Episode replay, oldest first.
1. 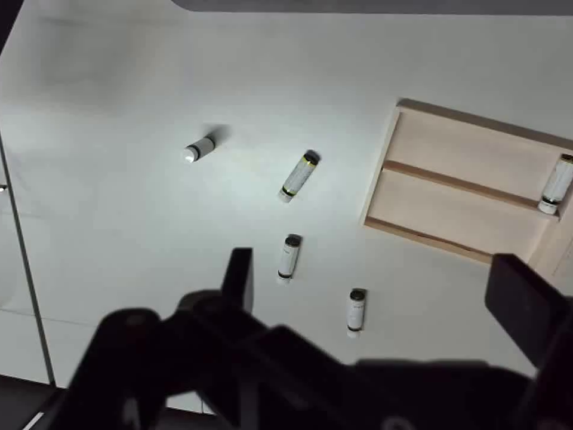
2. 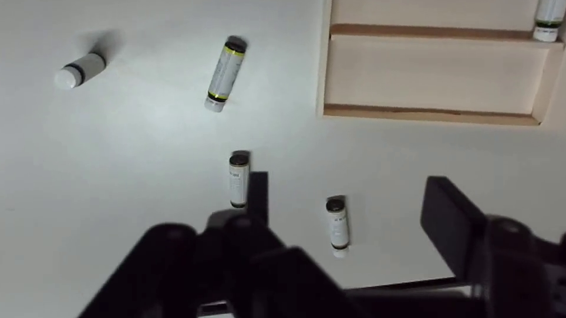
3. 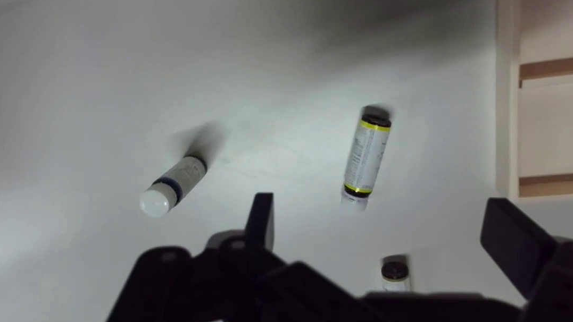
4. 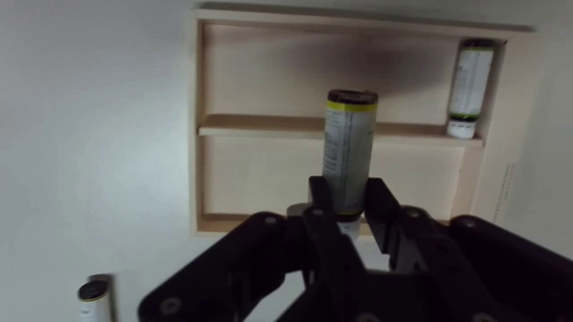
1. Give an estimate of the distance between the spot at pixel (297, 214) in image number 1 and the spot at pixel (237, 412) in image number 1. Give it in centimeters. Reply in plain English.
That's roughly 58.6 centimeters.
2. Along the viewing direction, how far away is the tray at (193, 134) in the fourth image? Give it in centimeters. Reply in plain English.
The depth is 25.9 centimeters.
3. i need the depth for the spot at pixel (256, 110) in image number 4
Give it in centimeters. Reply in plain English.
I'd say 28.1 centimeters.
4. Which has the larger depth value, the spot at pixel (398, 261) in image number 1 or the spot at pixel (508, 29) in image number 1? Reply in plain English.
My answer is the spot at pixel (398, 261) in image number 1.
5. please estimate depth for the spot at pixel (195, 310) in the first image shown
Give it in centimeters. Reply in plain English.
11.4 centimeters from the camera.
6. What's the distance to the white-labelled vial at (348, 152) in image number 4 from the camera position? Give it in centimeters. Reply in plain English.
That's 16.0 centimeters.
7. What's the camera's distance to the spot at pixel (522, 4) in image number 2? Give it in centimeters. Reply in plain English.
That's 45.6 centimeters.
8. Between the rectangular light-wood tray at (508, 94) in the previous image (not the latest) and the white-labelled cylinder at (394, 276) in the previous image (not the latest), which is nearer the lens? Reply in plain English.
The rectangular light-wood tray, it seems.
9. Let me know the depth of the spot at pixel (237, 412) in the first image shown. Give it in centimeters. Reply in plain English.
Estimated at 10.2 centimeters.
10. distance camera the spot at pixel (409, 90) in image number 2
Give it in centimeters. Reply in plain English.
It's about 49.8 centimeters away.
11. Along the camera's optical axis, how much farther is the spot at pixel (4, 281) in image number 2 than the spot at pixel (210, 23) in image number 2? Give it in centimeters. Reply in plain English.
15.3 centimeters more distance.
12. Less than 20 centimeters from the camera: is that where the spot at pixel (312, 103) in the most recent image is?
No.
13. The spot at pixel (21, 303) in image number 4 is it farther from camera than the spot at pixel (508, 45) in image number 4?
Yes.
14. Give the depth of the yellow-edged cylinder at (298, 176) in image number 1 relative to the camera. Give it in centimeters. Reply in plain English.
Its depth is about 64.3 centimeters.
